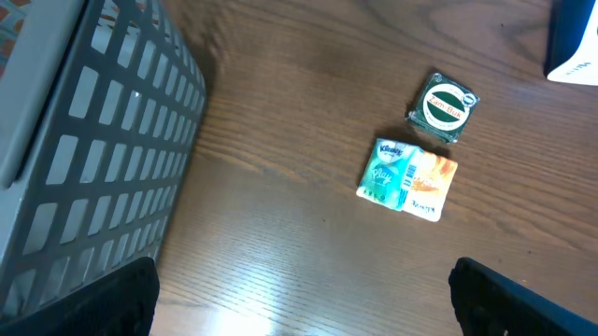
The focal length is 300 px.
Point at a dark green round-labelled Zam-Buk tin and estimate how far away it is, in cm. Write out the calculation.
Position in the image: (447, 102)
Endpoints: (430, 132), (457, 83)
Size in the image = √((457 - 430)² + (132 - 83)²) = 56 px
Physical size ≈ 6.7 cm
Distance from the camera = focal length · physical size / size in the image = 300 · 6.7 / 56 = 35.9 cm
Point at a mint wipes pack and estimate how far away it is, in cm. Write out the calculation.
Position in the image: (387, 180)
Endpoints: (378, 203), (401, 143)
Size in the image = √((401 - 378)² + (203 - 143)²) = 64 px
Physical size ≈ 7.3 cm
Distance from the camera = focal length · physical size / size in the image = 300 · 7.3 / 64 = 34.2 cm
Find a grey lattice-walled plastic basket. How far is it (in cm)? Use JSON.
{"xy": [100, 133], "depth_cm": 18.0}
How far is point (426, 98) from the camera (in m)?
0.36
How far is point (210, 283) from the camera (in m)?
0.38
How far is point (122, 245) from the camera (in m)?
0.25
